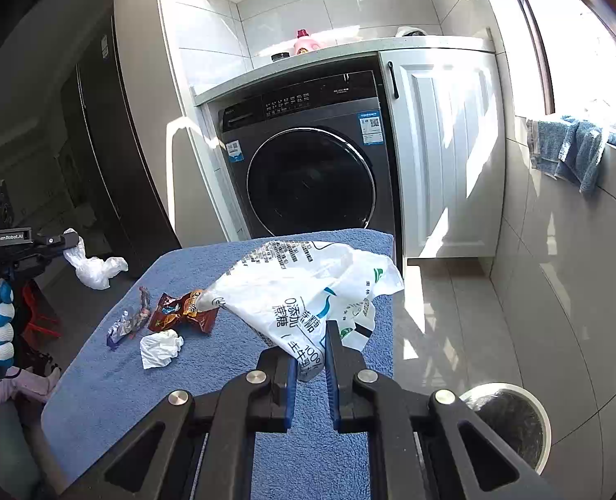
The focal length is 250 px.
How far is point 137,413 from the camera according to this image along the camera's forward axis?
0.741ft

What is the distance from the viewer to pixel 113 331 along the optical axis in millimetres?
344

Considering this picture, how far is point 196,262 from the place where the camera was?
552 millimetres

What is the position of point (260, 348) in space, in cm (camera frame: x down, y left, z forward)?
(12.4, 6.1, 30.1)

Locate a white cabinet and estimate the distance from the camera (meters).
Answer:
(445, 151), 0.706 meters

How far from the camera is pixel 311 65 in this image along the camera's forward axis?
671 mm

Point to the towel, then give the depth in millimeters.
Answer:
(128, 381), 276 millimeters

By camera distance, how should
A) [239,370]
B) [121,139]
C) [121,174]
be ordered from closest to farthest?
[239,370] → [121,139] → [121,174]

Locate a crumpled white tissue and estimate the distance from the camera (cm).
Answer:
[160,347], 29.8 cm

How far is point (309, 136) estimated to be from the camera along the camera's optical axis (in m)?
0.77

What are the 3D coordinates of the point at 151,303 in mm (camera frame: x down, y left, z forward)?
(108, 330, 450)

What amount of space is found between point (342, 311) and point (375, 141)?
0.76m

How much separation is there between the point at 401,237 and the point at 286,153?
527 millimetres

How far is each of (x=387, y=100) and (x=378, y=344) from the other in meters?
0.73

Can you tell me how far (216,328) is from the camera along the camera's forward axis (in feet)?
1.14

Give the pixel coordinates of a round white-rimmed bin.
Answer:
(511, 422)

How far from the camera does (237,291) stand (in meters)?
0.10

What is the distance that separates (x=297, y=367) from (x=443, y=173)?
86.3 cm

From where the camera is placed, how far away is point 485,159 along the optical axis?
0.67 m

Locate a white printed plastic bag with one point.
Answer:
(305, 290)

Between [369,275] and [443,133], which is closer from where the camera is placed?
[369,275]

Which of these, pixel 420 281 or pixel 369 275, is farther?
pixel 420 281
